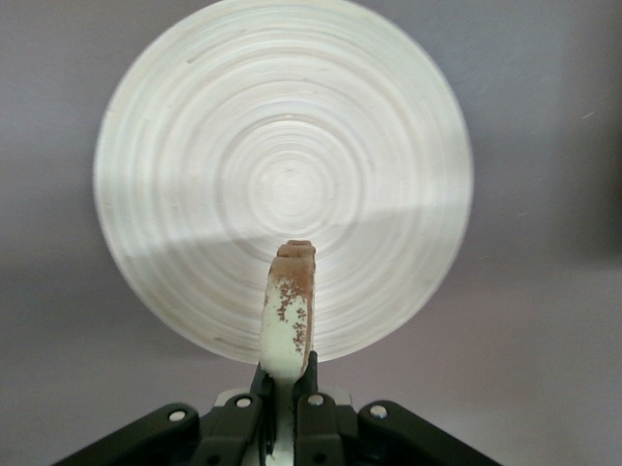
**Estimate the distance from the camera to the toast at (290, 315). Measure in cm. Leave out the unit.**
12.5

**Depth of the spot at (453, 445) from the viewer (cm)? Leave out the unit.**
9.4

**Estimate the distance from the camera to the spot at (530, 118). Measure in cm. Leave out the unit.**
35.2

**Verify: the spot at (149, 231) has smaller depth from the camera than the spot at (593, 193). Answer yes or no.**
yes

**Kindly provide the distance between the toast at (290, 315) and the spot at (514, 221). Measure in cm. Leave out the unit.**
33.1

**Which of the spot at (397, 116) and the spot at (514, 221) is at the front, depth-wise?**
spot at (397, 116)

